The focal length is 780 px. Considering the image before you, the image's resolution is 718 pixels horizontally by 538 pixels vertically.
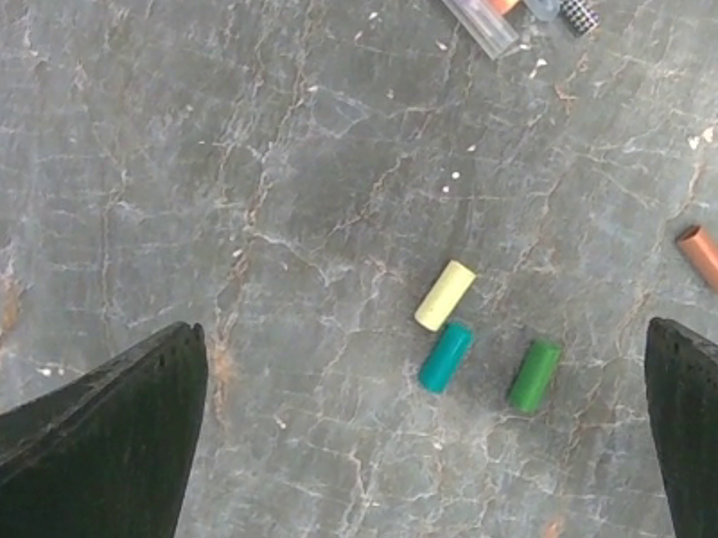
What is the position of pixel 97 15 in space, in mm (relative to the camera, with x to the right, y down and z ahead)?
(-113, -111, 345)

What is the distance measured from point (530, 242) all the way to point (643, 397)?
8.6cm

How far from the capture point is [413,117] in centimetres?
33.5

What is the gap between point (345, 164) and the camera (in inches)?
13.41

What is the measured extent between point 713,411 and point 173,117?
28.7 centimetres

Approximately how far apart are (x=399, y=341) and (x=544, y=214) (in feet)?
0.280

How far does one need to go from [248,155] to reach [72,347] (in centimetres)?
11.9

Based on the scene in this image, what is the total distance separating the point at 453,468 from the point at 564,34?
0.198m

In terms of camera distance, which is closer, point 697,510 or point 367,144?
point 697,510

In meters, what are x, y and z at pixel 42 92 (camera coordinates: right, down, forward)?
(-0.138, -0.078, 0.352)

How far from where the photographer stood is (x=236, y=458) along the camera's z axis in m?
0.363

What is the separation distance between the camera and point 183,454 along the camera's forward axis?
0.141 metres

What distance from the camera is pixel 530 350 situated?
337mm

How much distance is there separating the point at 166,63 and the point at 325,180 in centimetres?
8.6

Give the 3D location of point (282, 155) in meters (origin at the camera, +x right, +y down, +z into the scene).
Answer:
(-0.032, -0.050, 0.343)

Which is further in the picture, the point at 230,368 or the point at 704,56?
the point at 230,368

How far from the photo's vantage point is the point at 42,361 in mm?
368

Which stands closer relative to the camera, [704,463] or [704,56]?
[704,463]

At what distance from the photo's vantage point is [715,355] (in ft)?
0.373

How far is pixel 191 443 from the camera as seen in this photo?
145 millimetres

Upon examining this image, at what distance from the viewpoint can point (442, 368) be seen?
1.109 feet

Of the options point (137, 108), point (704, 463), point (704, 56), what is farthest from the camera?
point (137, 108)

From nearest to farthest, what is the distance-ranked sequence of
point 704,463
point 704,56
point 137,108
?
point 704,463
point 704,56
point 137,108
